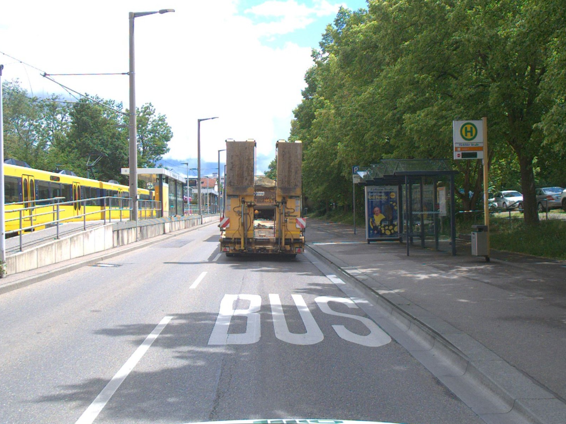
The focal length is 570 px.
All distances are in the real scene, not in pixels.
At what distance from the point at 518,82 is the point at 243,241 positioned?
8.63 m

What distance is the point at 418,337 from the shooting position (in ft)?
23.0

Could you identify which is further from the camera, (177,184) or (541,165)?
(177,184)

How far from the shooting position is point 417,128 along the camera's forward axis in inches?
637

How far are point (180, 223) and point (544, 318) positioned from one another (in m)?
32.8

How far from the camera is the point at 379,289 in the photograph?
9.99 meters

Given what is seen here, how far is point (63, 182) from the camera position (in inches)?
1238

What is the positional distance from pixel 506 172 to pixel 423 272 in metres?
20.2

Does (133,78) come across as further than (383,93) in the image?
Yes

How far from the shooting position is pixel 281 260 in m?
17.3

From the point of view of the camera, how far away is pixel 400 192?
2250 cm

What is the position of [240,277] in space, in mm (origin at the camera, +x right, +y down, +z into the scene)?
(-1000, 1445, 13216)

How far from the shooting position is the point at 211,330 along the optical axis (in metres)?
7.34

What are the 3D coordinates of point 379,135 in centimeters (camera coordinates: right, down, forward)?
(347, -262, 2070)

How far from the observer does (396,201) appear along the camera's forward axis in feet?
73.9

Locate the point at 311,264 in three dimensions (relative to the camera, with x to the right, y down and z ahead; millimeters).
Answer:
(812, 1459, 16571)

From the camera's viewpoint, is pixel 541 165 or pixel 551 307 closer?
pixel 551 307

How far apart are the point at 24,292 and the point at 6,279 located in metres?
1.12

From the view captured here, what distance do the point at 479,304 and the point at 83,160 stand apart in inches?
2167

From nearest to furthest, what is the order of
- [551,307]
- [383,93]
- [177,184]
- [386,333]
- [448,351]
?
[448,351], [386,333], [551,307], [383,93], [177,184]

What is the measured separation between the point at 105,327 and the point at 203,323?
1.29 meters

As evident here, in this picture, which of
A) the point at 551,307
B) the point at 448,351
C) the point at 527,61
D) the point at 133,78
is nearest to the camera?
the point at 448,351

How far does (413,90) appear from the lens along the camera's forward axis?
21914mm
